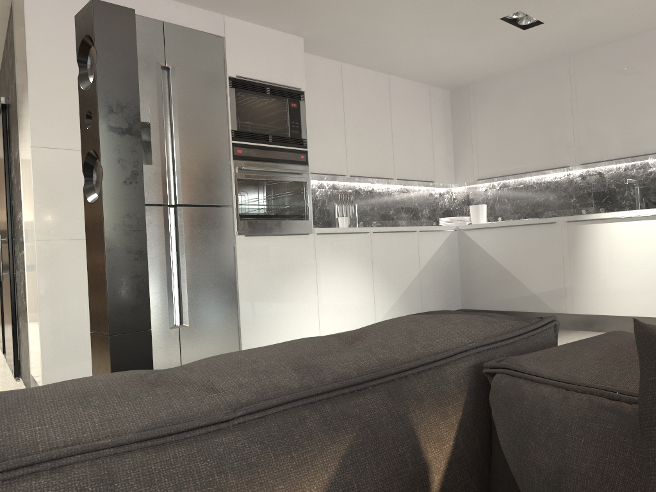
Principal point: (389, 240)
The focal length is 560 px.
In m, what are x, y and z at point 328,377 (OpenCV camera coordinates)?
(-0.07, 0.15, 0.62)

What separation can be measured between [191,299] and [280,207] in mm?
967

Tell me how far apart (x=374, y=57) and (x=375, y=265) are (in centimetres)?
184

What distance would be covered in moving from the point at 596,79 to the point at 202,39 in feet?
11.0

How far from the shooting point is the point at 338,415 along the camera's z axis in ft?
1.91

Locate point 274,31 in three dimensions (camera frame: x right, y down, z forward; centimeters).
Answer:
(-87, -157, 423)

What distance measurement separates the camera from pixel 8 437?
457 mm

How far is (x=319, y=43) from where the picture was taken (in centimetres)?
457

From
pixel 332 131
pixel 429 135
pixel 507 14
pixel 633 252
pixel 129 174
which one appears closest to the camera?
pixel 129 174

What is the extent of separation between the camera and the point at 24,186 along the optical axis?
3413mm

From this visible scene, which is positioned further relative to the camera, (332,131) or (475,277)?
(475,277)

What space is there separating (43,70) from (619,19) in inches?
158

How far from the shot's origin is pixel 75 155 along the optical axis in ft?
10.5

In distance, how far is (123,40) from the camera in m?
1.00

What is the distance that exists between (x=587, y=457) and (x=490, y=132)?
18.1 feet

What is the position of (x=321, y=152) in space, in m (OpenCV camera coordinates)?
(-0.59, -0.76, 4.83)

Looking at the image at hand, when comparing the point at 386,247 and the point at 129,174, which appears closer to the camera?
the point at 129,174

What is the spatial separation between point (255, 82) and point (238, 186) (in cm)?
79

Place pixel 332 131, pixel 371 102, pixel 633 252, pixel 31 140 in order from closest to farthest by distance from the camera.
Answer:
1. pixel 31 140
2. pixel 633 252
3. pixel 332 131
4. pixel 371 102

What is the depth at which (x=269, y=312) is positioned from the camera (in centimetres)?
408

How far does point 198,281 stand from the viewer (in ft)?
12.1

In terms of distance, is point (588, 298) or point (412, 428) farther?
point (588, 298)

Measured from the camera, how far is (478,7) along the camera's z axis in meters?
4.04
